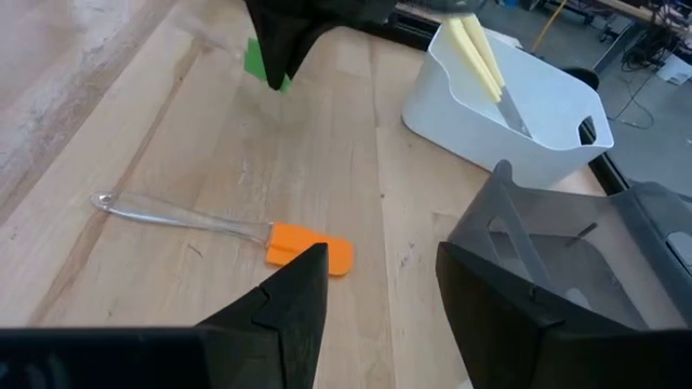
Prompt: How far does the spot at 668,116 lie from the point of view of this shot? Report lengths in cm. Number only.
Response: 312.6

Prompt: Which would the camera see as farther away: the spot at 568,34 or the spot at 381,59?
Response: spot at 568,34

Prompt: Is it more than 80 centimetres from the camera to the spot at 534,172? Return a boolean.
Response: False

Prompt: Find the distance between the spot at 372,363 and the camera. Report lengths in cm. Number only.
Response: 21.2

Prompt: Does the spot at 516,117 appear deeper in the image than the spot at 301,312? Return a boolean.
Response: True

